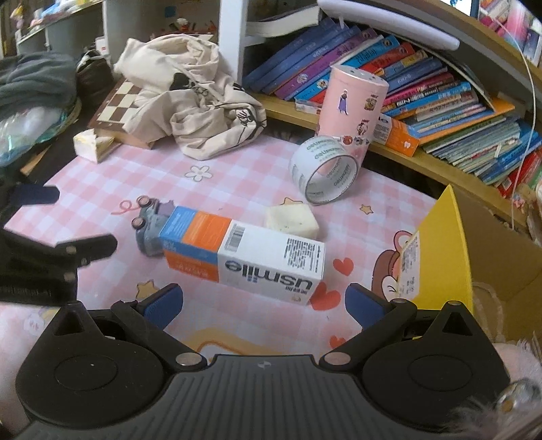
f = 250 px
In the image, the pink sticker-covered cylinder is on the right.
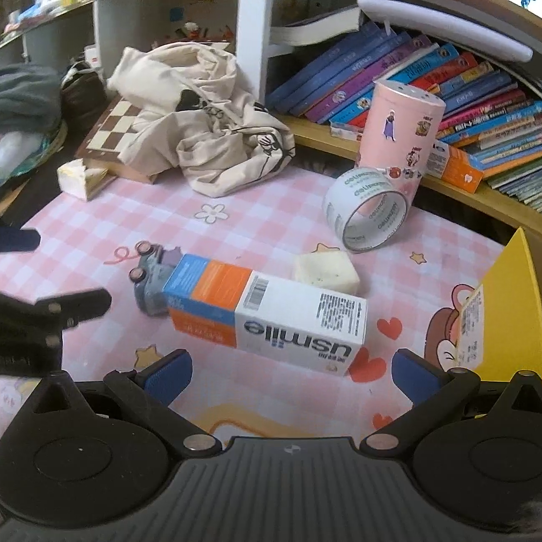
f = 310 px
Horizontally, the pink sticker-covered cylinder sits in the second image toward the right.
